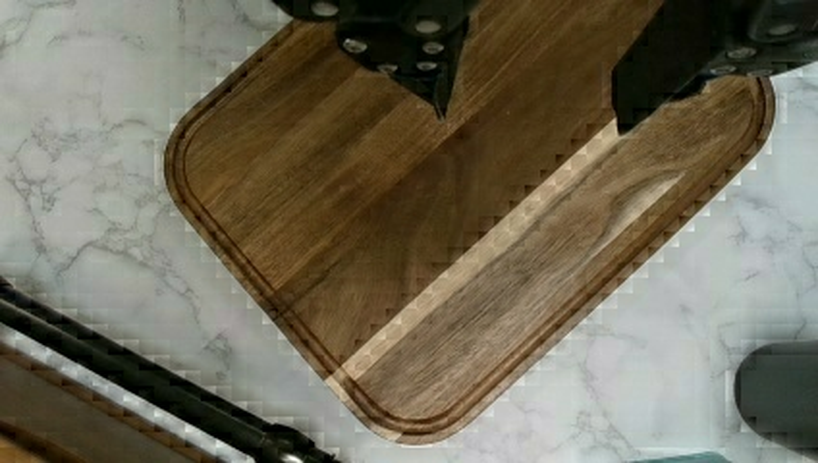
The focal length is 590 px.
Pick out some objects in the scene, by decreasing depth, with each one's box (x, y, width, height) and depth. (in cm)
wooden cutting board: [166, 0, 608, 444], 43.4 cm
black metal bar: [0, 276, 338, 187], 35.2 cm

